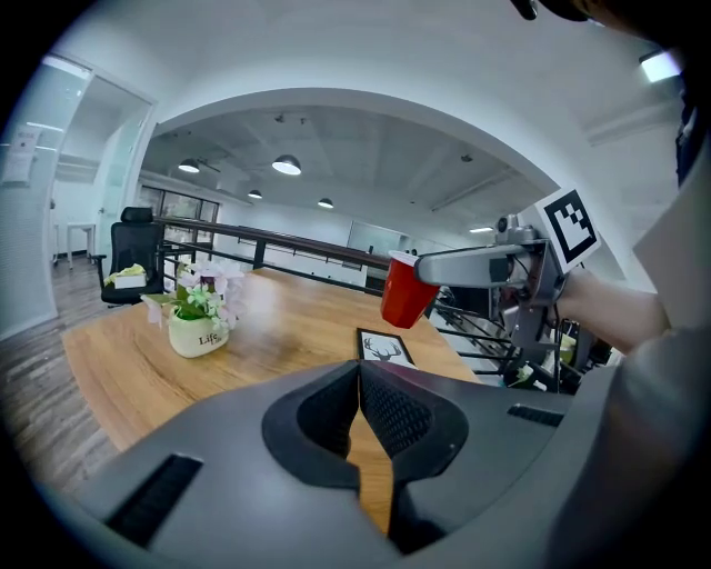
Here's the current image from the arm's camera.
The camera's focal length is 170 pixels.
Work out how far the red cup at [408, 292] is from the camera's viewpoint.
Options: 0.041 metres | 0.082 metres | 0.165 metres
0.165 metres
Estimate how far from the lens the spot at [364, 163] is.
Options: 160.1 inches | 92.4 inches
160.1 inches
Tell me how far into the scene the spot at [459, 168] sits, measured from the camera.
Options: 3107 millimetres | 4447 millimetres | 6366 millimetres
3107 millimetres
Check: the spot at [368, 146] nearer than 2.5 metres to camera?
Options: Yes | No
No
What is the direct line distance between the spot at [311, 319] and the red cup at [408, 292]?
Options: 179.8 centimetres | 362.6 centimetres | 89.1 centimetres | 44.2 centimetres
44.2 centimetres
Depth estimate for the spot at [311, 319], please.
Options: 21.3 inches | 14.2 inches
21.3 inches
